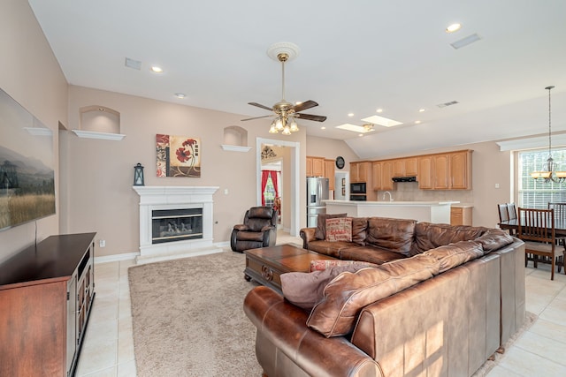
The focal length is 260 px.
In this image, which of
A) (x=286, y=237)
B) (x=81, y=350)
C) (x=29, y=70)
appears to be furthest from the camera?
(x=286, y=237)

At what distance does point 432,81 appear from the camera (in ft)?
13.6

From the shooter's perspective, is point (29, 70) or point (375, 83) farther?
point (375, 83)

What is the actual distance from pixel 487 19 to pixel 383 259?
2753 millimetres

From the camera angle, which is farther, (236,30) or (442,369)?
(236,30)

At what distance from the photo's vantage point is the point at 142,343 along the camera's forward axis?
2.17 meters

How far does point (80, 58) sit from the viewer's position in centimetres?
348

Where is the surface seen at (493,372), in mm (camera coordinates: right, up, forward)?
(1468, -1280, 1810)

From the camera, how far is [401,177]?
8.14 metres

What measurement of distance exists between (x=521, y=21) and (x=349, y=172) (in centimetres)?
669

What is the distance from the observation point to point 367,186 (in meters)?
8.80

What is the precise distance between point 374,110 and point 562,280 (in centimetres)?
407

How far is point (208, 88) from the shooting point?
4.46 meters

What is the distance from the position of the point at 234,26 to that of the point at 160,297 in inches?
124

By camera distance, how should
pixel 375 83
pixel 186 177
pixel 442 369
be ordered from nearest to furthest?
pixel 442 369 → pixel 375 83 → pixel 186 177

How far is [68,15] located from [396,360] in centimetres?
396

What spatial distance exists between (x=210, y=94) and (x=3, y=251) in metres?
3.64

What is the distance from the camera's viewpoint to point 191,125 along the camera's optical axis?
17.7 ft

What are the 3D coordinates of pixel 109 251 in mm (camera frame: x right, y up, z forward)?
(-3097, -1119, 4633)

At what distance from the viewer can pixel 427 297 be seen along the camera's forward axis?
4.28ft

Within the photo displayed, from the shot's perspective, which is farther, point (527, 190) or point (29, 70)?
point (527, 190)

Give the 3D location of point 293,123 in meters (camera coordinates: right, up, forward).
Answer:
(0.13, 0.86, 3.40)

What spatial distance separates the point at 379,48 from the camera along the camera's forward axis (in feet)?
10.4
